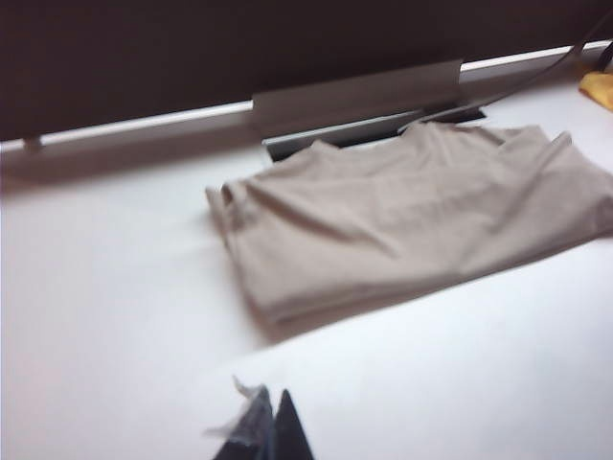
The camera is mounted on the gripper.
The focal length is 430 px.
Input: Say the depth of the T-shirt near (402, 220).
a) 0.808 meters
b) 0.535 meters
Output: b)
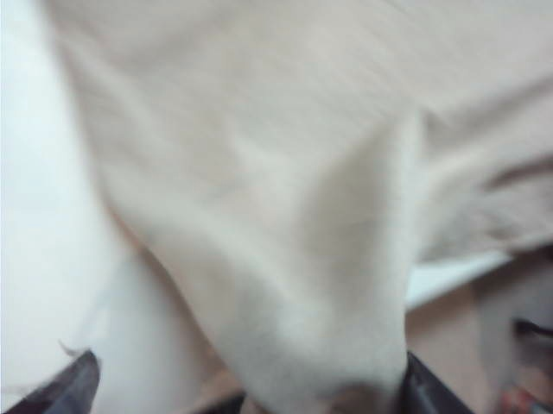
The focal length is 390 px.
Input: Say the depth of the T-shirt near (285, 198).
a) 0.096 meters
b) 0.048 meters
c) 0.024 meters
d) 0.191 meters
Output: d)
